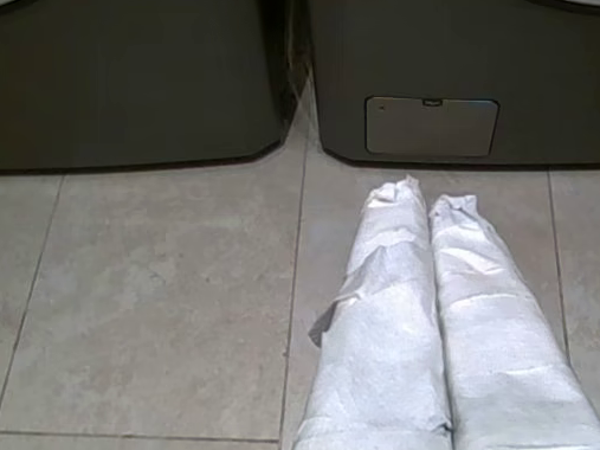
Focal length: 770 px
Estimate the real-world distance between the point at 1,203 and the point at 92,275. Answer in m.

0.193 meters

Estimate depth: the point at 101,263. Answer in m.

1.048 meters

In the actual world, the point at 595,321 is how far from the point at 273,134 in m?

0.499 meters

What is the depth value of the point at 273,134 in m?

1.084 meters

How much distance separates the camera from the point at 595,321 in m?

0.931 meters

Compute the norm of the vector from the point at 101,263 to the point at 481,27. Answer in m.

0.577 meters

